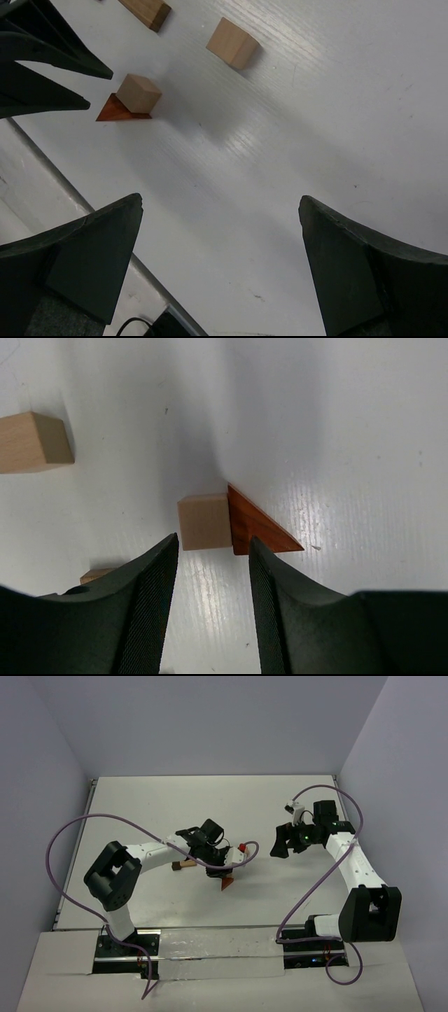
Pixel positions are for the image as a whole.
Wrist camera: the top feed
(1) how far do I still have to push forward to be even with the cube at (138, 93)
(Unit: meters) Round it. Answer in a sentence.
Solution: In the pointing direction, the distance still to close between the jaws and the cube at (138, 93) is 0.16 m.
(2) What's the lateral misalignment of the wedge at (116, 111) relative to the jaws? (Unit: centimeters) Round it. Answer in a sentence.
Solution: For the fingers to line up with the wedge at (116, 111), the hand should shift 12 cm to the left.
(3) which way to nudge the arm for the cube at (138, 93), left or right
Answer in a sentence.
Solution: Relative to my fingers, the cube at (138, 93) is on my left.
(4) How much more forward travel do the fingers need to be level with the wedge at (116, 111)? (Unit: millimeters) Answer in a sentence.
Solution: The remaining forward travel before the fingers are even with the wedge at (116, 111) is 159 mm.
